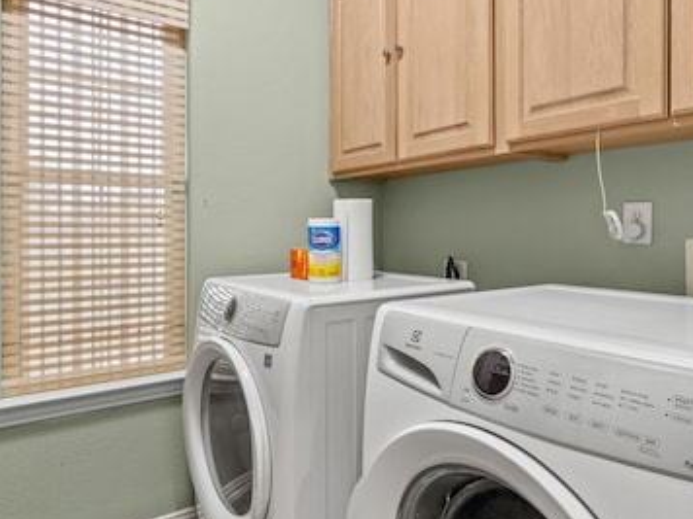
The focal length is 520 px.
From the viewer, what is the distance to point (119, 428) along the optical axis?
1.83m

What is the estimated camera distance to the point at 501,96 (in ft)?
4.74

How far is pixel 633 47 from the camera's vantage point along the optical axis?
113cm

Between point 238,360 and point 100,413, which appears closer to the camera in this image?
point 238,360

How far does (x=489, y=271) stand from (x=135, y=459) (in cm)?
141

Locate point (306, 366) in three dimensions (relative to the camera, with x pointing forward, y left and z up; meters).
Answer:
(1.25, 0.10, -0.25)

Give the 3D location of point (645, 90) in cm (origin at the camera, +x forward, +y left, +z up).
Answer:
(112, -65, 37)

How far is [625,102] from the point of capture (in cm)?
116

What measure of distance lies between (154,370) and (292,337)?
2.82ft

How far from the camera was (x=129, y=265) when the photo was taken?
5.93 ft

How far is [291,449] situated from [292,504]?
0.43 ft

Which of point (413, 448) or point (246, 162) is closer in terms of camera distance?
point (413, 448)

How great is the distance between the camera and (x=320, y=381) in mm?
1276

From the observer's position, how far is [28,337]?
5.38 ft

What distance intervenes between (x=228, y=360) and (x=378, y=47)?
47.4 inches

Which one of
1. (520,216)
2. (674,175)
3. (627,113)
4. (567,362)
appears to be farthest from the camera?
(520,216)

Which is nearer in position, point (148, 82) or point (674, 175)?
point (674, 175)

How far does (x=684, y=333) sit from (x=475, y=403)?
34 cm

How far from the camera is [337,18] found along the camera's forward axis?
2.06m

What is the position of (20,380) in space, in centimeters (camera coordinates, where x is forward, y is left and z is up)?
(164, 101, -37)

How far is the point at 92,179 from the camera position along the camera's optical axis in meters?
1.72

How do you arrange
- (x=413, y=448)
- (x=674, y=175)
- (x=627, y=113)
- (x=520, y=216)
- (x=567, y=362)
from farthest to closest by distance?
(x=520, y=216) → (x=674, y=175) → (x=627, y=113) → (x=413, y=448) → (x=567, y=362)

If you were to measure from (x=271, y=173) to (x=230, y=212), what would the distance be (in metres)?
0.23
